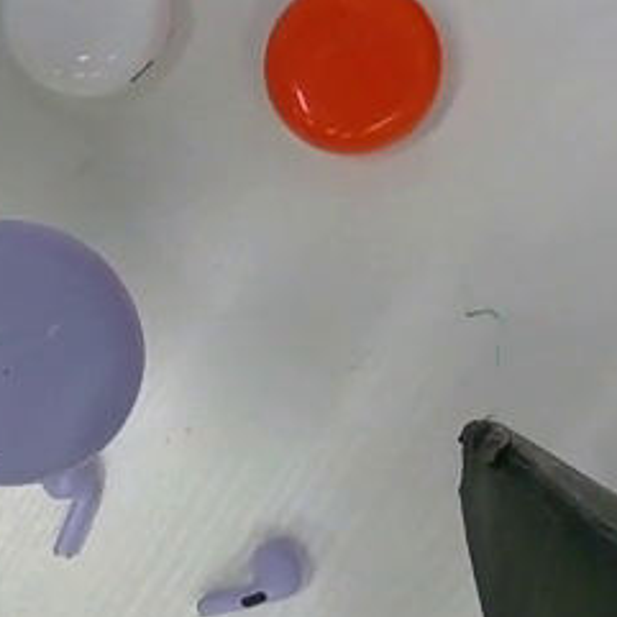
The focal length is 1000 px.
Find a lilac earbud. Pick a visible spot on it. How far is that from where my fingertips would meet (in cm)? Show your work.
Where the fingertips would meet: at (215, 441), depth ≈ 14.9 cm
Lilac earbud: at (275, 561), depth ≈ 28.2 cm
Forward = object depth - fingertip depth = 28.2 - 14.9 = 13.3 cm
Right of the fingertips ≈ 1.5 cm
Down from the fingertips ≈ 4.9 cm
Straight-line distance = √(forward² + right² + down²) = √(13.3² + 1.5² + 4.9²) = 14.3 cm
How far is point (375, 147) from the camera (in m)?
0.275
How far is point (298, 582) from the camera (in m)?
0.281
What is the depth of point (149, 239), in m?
0.297
